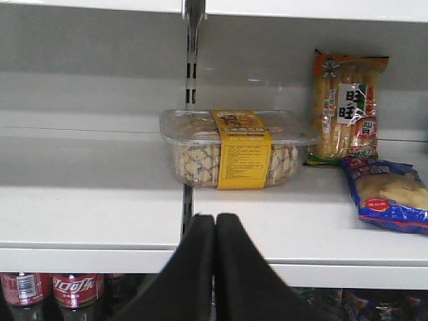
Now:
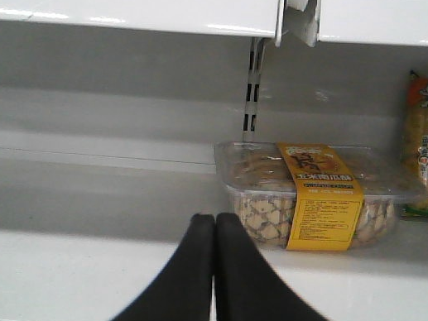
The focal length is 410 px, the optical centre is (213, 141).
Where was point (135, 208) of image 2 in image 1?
[95, 168]
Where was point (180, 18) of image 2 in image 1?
[117, 1]
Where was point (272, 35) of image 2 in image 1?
[179, 12]
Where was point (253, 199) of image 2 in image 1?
[189, 149]
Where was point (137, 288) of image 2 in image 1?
[98, 218]
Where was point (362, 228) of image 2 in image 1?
[274, 169]
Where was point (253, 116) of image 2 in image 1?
[193, 90]
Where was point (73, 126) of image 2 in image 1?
[37, 105]
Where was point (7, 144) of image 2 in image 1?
out of view
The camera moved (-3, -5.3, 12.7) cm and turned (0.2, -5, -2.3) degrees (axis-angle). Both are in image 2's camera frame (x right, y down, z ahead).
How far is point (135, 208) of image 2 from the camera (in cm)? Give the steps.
Match in image 1: (95, 168)
Lens distortion: small
Without the rotation = (95, 168) rotated by (-0.2, 5, 2.3) degrees = (132, 165)
Disparity in y = 165 - 208 = -43 px
Pixels from centre = 165 - 141 = 24 px
Depth = (focal length * move down - pixels from centre * move ahead) / disparity = (410 * (-5.3) - 24 * 12.7) / (-43) = (-2173 - 304.8) / (-43) = -2477.8 / (-43) = 57.6 cm
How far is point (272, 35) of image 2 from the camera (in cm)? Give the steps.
Match in image 1: (179, 12)
Lens distortion: small
Without the rotation = (179, 12) rotated by (-0.2, 5, 2.3) degrees = (220, 13)
Disparity in x = 220 - 272 = -52 px
Pixels from centre = 220 - 213 = 7 px
Depth = (focal length * move right - pixels from centre * move ahead) / disparity = (410 * (-3) - 7 * 12.7) / (-52) = (-1230 - 88.9) / (-52) = -1318.9 / (-52) = 25.4 cm
